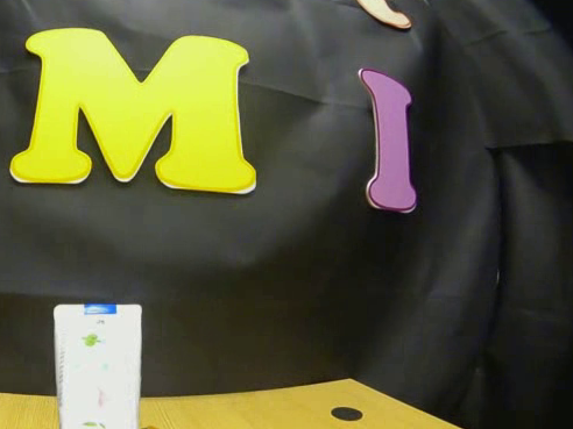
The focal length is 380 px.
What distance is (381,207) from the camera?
66.4 centimetres

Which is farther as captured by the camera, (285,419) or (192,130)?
(192,130)

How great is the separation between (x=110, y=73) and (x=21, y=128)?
16.3cm

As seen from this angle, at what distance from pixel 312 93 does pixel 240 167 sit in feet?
0.77

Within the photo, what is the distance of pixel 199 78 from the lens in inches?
21.47

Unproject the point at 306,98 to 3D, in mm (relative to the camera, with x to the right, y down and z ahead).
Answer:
(55, -228, 640)

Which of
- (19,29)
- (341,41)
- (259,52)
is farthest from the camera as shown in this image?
(341,41)

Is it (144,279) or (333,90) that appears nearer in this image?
(144,279)

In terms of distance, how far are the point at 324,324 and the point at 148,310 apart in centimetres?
30.2

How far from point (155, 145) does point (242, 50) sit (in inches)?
10.74

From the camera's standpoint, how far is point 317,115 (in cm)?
63.8

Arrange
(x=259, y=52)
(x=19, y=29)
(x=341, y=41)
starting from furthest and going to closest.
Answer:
(x=341, y=41) → (x=259, y=52) → (x=19, y=29)

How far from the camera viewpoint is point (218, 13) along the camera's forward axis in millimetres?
610

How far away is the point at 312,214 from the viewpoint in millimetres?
599

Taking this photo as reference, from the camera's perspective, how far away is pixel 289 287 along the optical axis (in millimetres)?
575

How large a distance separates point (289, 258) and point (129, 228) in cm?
24.5

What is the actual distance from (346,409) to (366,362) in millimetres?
154

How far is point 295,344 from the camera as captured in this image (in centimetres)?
58.7

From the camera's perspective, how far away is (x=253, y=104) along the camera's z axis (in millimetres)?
580

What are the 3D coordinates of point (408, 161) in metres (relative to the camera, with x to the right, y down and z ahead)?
(0.250, -0.122, 0.702)

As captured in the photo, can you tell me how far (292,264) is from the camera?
0.57 meters

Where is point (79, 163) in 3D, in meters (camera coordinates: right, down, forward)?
(-0.264, -0.086, 0.436)
